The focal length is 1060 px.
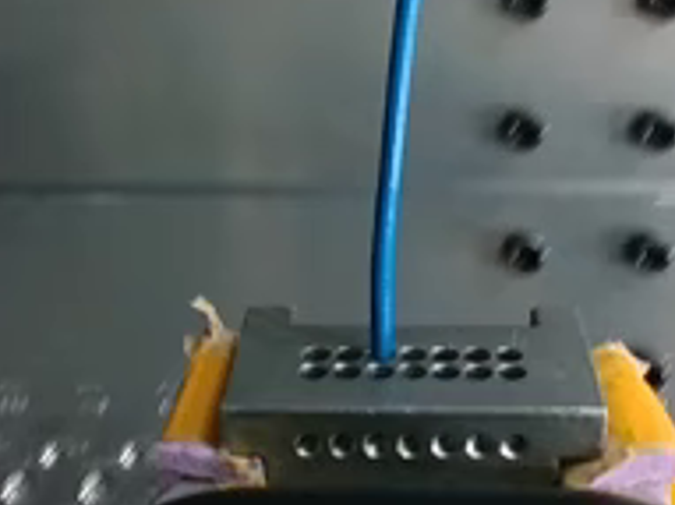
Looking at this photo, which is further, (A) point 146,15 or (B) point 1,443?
(B) point 1,443

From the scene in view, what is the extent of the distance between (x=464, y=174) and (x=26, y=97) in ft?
0.340

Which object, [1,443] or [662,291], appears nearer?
[662,291]

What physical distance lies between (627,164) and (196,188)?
0.102 m

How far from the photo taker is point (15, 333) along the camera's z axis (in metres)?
0.268

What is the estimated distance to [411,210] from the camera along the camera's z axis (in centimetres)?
25.1

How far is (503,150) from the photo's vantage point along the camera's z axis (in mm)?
245

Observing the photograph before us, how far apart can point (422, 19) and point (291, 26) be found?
0.098ft

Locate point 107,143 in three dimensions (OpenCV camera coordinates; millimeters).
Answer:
(-54, -26, 253)

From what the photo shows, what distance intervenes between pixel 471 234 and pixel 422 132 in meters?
0.027

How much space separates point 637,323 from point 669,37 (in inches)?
2.70

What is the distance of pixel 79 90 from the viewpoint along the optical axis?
25.0 centimetres

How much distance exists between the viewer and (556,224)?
0.816 ft

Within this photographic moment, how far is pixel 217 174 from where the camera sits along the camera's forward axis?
253 millimetres

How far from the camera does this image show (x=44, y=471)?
27.9 cm

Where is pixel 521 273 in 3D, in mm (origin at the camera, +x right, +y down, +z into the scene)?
(44, 5, 253)

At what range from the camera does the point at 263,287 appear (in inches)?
10.22

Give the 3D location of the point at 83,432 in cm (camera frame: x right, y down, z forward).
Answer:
(-6.4, 4.5, 27.5)

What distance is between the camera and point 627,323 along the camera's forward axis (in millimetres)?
254

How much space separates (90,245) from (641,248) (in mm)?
132
